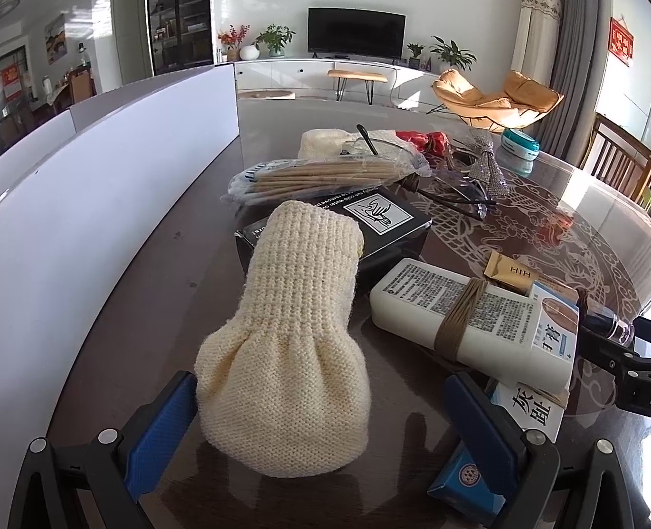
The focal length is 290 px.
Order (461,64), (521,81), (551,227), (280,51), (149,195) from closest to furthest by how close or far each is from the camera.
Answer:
(149,195) < (551,227) < (521,81) < (461,64) < (280,51)

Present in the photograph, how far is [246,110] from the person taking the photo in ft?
1.397

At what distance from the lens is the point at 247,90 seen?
2.509m

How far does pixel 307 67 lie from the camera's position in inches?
89.79

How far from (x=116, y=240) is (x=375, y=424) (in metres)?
0.181

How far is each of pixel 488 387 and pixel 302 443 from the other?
9.2cm

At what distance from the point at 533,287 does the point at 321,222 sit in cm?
13.3

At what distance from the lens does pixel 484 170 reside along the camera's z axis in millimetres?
219

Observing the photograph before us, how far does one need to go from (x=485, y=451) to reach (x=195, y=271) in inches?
6.71

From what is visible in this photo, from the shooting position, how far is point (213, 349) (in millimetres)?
89

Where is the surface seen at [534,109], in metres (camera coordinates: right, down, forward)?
(1.432, -1.103, 1.424)

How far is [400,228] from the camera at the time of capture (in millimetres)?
154

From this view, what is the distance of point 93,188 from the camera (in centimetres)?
12.4

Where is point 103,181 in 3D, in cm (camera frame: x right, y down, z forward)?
(-12.9, -5.3, 13.1)

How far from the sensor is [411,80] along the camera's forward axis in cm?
220.3

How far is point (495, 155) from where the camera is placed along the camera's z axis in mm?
349

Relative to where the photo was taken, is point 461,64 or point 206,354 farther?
point 461,64

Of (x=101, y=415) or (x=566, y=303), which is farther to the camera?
(x=566, y=303)

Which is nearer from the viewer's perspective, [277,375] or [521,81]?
[277,375]

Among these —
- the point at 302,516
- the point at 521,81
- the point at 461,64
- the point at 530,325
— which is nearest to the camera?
the point at 302,516

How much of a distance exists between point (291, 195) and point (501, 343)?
142 mm

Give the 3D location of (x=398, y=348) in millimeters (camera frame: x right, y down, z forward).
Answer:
(35, 40, 135)

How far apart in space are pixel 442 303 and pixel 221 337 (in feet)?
0.315
